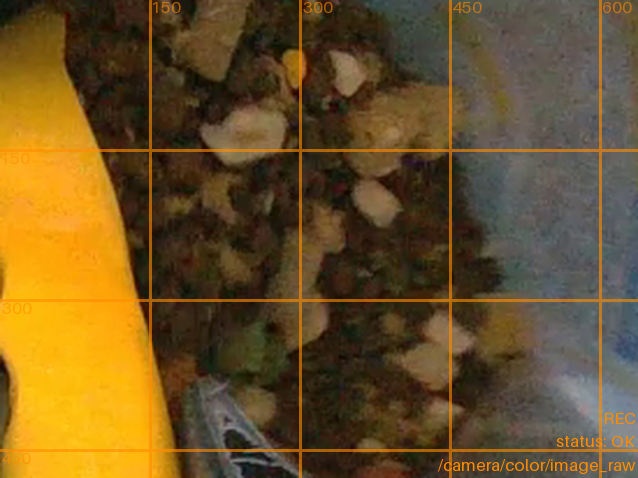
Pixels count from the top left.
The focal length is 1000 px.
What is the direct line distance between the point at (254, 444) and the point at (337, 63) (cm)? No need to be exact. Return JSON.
{"estimate_cm": 14}

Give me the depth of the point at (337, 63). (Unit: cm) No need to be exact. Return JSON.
{"estimate_cm": 24}

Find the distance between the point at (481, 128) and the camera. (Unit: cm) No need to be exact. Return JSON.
{"estimate_cm": 25}

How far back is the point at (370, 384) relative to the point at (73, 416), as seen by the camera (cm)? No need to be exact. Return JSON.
{"estimate_cm": 14}

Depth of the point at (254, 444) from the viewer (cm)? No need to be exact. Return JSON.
{"estimate_cm": 11}

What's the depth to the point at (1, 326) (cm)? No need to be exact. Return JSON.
{"estimate_cm": 13}

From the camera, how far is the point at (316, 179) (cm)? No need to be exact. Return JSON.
{"estimate_cm": 24}

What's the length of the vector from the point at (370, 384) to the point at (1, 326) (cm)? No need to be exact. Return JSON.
{"estimate_cm": 14}

